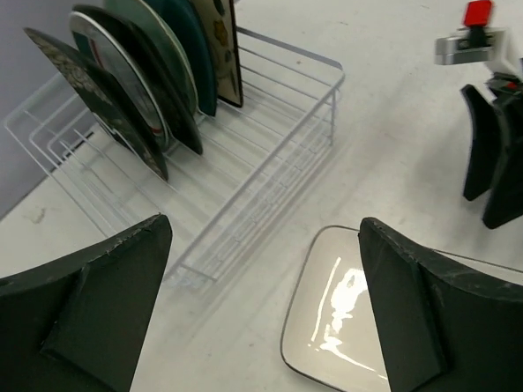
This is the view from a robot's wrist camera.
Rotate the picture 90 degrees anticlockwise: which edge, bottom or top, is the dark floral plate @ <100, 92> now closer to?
bottom

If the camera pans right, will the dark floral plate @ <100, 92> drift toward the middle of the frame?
no

